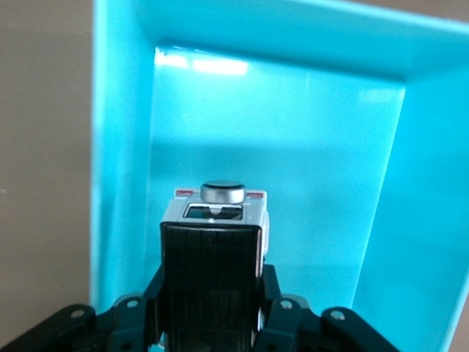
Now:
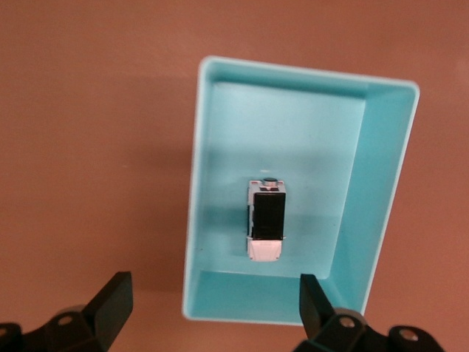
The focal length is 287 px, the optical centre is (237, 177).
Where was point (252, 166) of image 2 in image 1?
hidden
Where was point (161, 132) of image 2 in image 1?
[66, 132]
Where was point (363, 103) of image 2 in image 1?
[402, 90]
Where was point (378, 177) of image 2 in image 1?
[440, 213]
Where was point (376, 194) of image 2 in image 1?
[435, 242]
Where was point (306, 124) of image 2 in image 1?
[313, 122]
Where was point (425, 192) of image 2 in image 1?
out of view
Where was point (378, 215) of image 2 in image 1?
[444, 282]
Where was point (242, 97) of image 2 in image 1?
[207, 75]
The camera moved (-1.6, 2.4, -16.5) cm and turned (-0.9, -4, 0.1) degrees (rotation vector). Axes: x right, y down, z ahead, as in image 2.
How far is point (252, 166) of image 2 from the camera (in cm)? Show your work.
Match in image 1: hidden, so can't triangulate
Estimated depth ≈ 42.2 cm
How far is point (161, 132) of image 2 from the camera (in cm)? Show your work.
Match in image 1: (66, 132)
Lens distortion: small
Corrected for the turn = (66, 132) rotated by (0.9, 4, -0.1) degrees = (92, 129)
Shift in x = 92 − 161 = -69 px
Pixels from centre = 92 − 237 = -145 px
Depth = (focal length × move right − pixels from centre × move ahead) ÷ shift = (287 × (-1.6) − (-145) × (-16.5)) ÷ (-69) = (-459.2 − 2392.5) ÷ (-69) = -2851.7 ÷ (-69) = 41.3 cm
